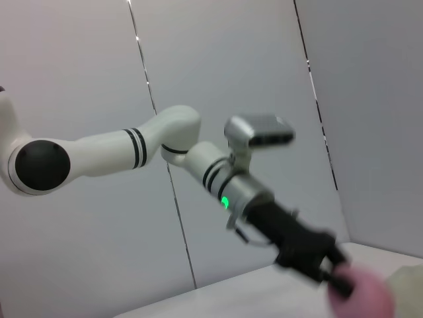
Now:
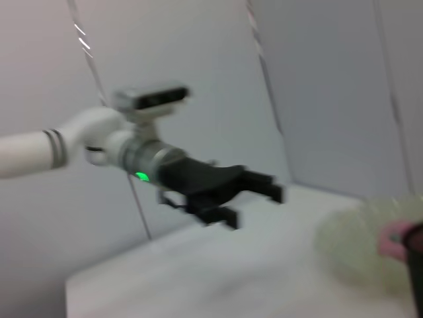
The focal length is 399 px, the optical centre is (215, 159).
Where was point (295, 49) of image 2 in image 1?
[358, 99]
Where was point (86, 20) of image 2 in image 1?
[154, 66]
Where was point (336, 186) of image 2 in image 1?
[401, 244]
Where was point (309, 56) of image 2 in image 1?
[373, 105]
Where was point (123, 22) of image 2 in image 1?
[188, 70]
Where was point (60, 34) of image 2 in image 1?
[130, 78]
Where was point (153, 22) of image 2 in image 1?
[215, 71]
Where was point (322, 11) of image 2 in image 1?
[389, 60]
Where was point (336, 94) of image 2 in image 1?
[403, 143]
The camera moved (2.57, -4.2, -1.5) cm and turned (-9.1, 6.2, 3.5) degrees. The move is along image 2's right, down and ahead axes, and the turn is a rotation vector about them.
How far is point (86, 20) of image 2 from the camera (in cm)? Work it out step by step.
Match in image 1: (154, 66)
Lens distortion: small
Corrected for the turn = (154, 66) rotated by (9.1, -6.2, -3.5) degrees = (96, -2)
Disparity in y = -2 - 20 = -22 px
Pixels from centre = -2 - 159 = -161 px
Depth = (focal length · move down - pixels from centre · move ahead) / disparity = (399 · (-4.2) - (-161) · (-1.5)) / (-22) = (-1675.8 - 241.5) / (-22) = -1917.3 / (-22) = 87.1 cm
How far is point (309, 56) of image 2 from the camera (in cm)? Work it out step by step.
Match in image 1: (373, 105)
Lens distortion: small
Corrected for the turn = (373, 105) rotated by (9.1, -6.2, -3.5) degrees = (324, 33)
Disparity in y = 33 - 56 = -23 px
Pixels from centre = 33 - 159 = -126 px
Depth = (focal length · move down - pixels from centre · move ahead) / disparity = (399 · (-4.2) - (-126) · (-1.5)) / (-23) = (-1675.8 - 189) / (-23) = -1864.8 / (-23) = 81.1 cm
